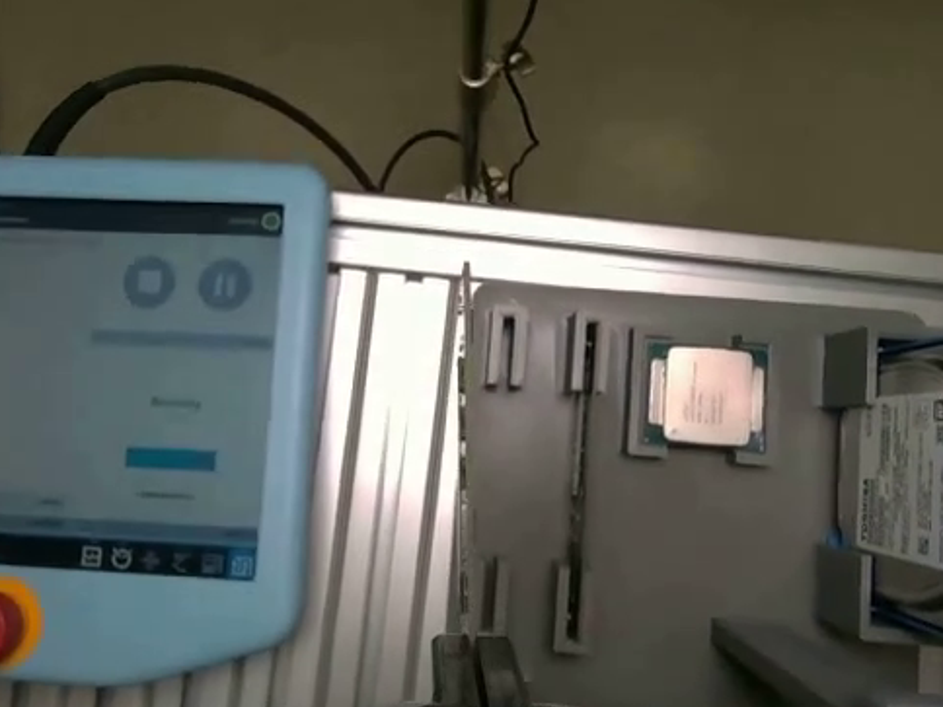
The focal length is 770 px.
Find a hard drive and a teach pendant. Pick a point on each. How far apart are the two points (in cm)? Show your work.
Hard drive: pixel (940, 474), depth ≈ 27.6 cm
Teach pendant: pixel (26, 417), depth ≈ 33.6 cm
Gap across the image ≈ 36.2 cm
Depth gap = 33.6 − 27.6 = 6.0 cm
Distance = √(gap across the image² + depth gap²) = √(36.2² + 6.0²) = 36.7 cm
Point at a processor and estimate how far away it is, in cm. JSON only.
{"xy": [704, 398], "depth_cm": 33.8}
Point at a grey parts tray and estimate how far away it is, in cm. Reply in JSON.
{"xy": [667, 554], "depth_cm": 34.5}
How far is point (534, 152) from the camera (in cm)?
122.1
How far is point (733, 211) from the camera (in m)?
1.198
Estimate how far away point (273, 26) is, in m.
1.269
